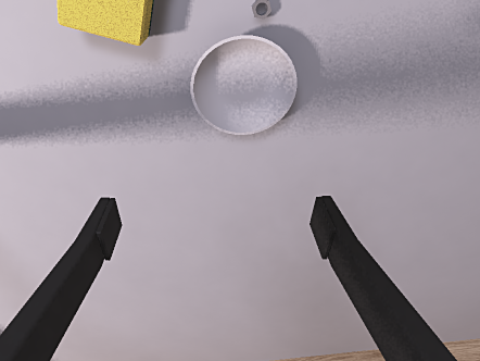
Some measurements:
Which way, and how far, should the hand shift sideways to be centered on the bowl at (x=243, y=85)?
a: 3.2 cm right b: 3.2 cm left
a: 3.2 cm right

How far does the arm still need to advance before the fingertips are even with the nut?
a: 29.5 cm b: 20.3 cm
b: 20.3 cm

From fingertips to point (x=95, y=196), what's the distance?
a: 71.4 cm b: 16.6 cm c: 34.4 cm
c: 34.4 cm

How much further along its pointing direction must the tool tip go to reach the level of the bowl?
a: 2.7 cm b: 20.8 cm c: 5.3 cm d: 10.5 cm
b: 20.8 cm

